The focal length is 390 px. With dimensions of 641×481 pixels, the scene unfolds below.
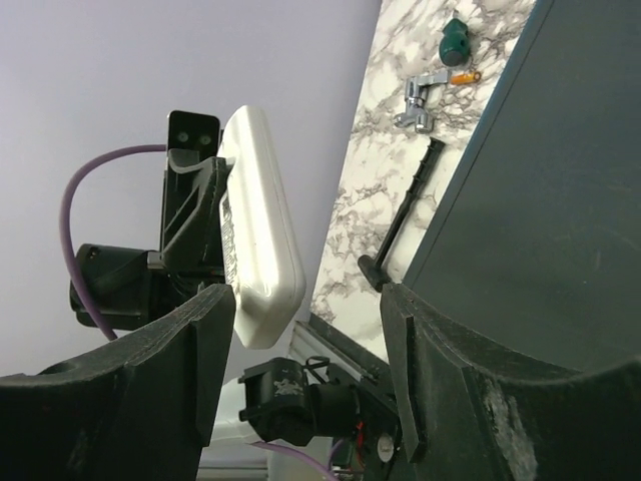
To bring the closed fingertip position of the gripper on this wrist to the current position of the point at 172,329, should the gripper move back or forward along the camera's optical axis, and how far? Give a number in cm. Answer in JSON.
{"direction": "back", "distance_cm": 5.1}

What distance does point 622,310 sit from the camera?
216 millimetres

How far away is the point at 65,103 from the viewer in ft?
2.039

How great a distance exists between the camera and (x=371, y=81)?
0.715 meters

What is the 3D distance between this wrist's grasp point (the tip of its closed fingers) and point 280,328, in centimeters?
2.0

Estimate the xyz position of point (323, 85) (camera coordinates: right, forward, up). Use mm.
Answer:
(0, 772, 308)

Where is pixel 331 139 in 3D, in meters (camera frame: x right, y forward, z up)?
(0.016, 0.783, 0.204)

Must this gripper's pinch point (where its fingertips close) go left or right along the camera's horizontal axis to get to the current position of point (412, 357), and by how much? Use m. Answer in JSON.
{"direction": "right", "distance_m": 0.029}

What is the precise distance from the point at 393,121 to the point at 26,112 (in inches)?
22.42

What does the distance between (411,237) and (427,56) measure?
0.268 m

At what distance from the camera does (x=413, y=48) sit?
0.598m

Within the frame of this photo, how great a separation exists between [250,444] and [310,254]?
39.6cm

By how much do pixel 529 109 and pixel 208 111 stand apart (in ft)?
1.812

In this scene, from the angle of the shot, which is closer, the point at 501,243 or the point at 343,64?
the point at 501,243

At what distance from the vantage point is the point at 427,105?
523mm

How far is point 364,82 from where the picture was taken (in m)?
0.744

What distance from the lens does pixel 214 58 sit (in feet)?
2.292

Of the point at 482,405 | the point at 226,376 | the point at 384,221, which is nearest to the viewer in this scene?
the point at 482,405

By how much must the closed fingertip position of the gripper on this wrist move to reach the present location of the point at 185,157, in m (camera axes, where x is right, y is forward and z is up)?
(-0.092, 0.130, 0.080)

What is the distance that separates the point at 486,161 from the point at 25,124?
67.0 centimetres

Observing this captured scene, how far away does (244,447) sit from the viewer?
0.768m

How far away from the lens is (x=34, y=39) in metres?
0.603

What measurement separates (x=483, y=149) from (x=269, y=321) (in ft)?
0.911

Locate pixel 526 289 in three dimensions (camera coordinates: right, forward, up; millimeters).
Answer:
(143, 275, -33)

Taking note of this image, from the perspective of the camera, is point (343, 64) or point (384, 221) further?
point (343, 64)

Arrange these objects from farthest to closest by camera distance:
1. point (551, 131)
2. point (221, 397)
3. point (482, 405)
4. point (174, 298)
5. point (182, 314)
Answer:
point (221, 397)
point (174, 298)
point (551, 131)
point (182, 314)
point (482, 405)

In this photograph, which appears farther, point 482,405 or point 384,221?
point 384,221
